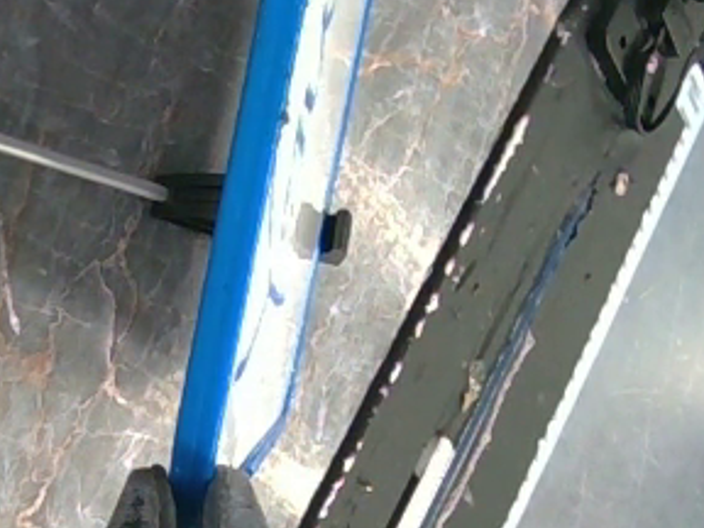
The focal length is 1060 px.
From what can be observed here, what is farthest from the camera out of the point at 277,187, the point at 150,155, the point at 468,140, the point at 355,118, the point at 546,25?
the point at 546,25

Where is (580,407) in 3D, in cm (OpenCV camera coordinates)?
(10.9, 7.1, 53.3)

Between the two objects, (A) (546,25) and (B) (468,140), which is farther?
(A) (546,25)

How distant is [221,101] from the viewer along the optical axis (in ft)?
1.113

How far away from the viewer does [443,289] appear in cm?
43.9

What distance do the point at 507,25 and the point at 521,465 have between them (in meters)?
0.194

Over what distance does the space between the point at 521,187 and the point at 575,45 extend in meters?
0.070

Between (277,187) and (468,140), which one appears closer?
(277,187)

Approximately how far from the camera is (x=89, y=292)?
0.308m

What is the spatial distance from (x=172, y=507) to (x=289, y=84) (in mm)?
56

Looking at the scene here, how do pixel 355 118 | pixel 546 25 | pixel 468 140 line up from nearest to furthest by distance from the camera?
pixel 355 118 → pixel 468 140 → pixel 546 25

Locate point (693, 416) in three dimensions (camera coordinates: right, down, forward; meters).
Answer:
(0.192, 0.089, 0.631)

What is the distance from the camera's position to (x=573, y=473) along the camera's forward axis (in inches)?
21.05

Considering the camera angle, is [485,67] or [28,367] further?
[485,67]

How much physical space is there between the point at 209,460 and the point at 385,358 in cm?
29.1

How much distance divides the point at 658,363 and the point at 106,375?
361 millimetres

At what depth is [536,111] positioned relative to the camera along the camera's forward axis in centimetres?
47.4

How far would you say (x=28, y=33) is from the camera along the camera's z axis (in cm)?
28.4

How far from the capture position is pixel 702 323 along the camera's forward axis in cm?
62.3

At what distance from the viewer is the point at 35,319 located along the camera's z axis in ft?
0.966

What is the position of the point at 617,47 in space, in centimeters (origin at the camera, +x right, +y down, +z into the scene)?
(11.6, -9.5, 50.4)

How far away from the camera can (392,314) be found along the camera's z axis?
16.42 inches
